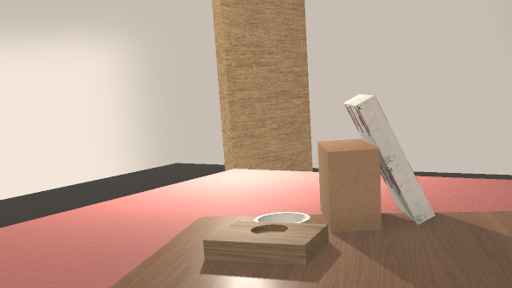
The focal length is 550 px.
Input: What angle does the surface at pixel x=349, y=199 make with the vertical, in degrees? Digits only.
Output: 0
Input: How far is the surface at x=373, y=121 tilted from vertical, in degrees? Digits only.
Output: 0
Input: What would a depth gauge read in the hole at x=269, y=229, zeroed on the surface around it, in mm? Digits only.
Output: 5
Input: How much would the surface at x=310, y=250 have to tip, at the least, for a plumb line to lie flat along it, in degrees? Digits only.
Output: 0
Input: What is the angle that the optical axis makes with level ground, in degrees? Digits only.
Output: 6
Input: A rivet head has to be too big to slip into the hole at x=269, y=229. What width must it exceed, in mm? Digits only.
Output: 41
